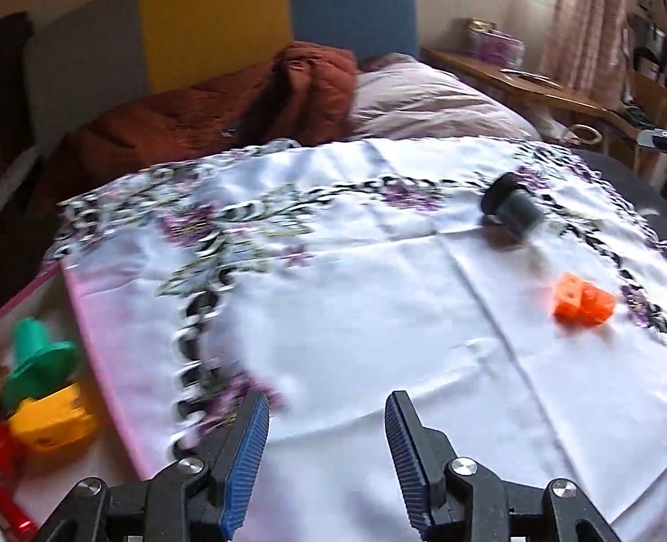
Ranking pixel <187, 182> and pixel <189, 323> by depth, the farther comes out as pixel <187, 182>.
Relative to the camera, pixel <66, 167> sits at a depth of 0.575 m.
As the crow flies, pixel <66, 167> to pixel <187, 182> is 0.469 m.
In this image, the depth of pixel <405, 297> is roughly 0.263 m.
From the lens, pixel <299, 74> is about 0.590 m away.
Of pixel <199, 215> and pixel <117, 61>, the camera is farther from pixel <117, 61>.
